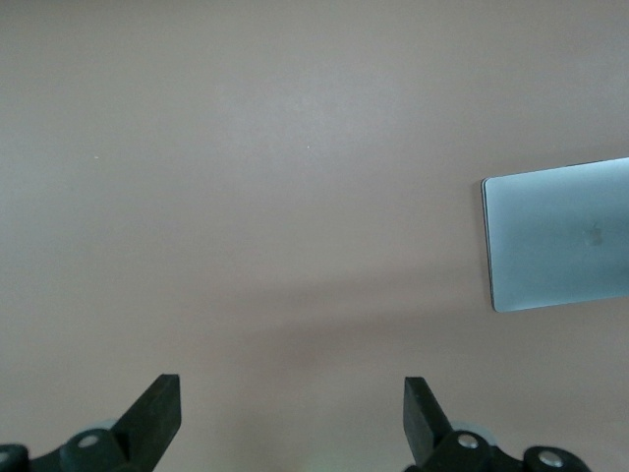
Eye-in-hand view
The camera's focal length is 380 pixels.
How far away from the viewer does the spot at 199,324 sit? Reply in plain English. The camera is separated from the spot at 199,324 by 61.5 centimetres.
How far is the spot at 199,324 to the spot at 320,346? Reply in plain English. The actual distance between the spot at 199,324 and the spot at 320,346 is close to 20.0 centimetres.
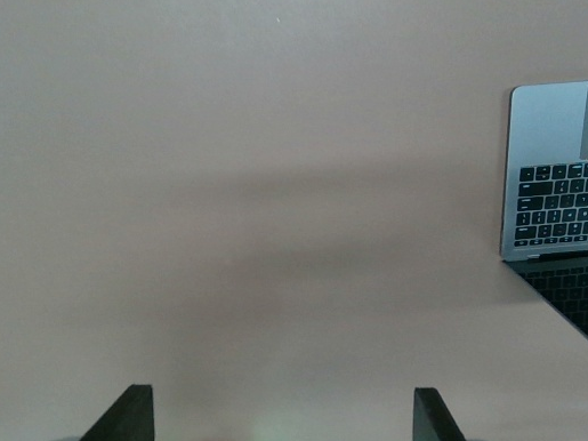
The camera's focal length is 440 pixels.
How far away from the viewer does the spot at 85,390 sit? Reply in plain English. The camera is separated from the spot at 85,390 by 61.1 centimetres.
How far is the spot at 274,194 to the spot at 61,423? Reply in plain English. The actual distance between the spot at 274,194 and the spot at 61,423 is close to 45.4 centimetres.
